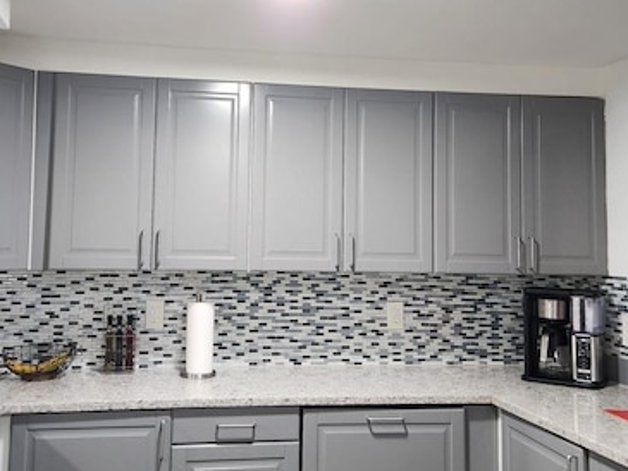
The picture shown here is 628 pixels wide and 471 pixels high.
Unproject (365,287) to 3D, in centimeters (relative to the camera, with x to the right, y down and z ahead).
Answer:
(24, 25, 334)

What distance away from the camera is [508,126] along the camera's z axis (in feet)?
10.4

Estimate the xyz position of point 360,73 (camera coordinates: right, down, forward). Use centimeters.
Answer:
(21, -76, 312)

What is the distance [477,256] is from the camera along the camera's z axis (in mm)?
3163

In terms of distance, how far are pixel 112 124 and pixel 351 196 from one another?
3.57 ft

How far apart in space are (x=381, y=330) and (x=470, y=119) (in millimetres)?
1084

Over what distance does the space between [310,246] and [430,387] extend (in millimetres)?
758

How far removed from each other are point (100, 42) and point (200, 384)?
152 centimetres

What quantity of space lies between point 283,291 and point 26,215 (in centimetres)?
121

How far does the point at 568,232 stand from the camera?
322cm

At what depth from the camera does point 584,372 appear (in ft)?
9.81

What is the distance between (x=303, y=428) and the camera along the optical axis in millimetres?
2688

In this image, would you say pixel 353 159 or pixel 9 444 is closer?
pixel 9 444

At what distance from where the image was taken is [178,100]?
113 inches

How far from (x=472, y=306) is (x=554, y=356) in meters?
0.46

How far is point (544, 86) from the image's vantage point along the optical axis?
3.31 m

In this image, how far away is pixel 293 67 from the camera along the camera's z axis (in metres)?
3.04

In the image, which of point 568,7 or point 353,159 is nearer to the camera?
point 568,7

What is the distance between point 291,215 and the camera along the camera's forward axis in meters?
2.97

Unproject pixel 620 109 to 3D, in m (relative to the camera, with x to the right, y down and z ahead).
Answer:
(1.38, -0.58, 3.16)
